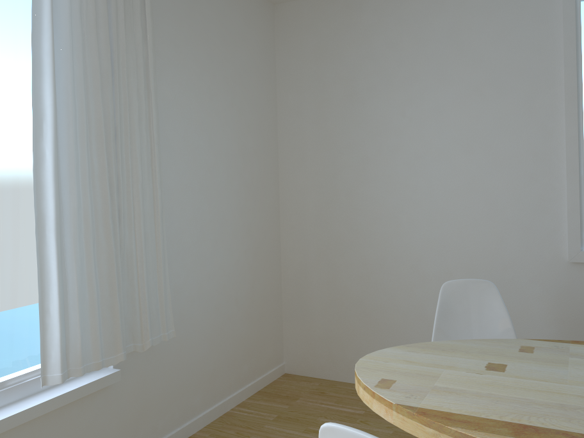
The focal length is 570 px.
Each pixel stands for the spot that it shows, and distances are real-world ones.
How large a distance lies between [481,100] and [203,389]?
7.88 feet

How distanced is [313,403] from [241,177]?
4.95 feet

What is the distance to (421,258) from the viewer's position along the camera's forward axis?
371 centimetres

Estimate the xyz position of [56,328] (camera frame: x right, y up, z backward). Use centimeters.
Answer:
(-94, -44, -228)

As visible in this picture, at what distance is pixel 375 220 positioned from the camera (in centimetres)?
383

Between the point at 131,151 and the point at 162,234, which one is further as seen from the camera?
the point at 162,234

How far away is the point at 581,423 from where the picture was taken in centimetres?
156

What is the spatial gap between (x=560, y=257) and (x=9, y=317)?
9.53ft

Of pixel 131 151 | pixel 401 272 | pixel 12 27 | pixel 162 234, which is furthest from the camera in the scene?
pixel 401 272

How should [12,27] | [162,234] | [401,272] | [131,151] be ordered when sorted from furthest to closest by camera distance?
[401,272] → [162,234] → [131,151] → [12,27]

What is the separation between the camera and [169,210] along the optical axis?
303cm

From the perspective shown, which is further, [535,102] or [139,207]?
[535,102]

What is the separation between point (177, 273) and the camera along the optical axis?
3.10 meters

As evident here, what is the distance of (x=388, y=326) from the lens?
384 cm

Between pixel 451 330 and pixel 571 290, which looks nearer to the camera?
pixel 451 330

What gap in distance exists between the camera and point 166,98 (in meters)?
3.00

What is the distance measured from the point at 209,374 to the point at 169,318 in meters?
0.63

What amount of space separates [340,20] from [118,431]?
2.87 m

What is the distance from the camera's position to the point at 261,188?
3.92 metres

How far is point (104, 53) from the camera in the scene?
8.15 ft

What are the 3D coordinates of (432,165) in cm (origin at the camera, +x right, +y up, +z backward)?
(90, 34, -363)

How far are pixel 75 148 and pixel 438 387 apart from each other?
1674 mm

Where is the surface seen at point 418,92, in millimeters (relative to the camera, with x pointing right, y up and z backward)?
(817, 817, -3641)
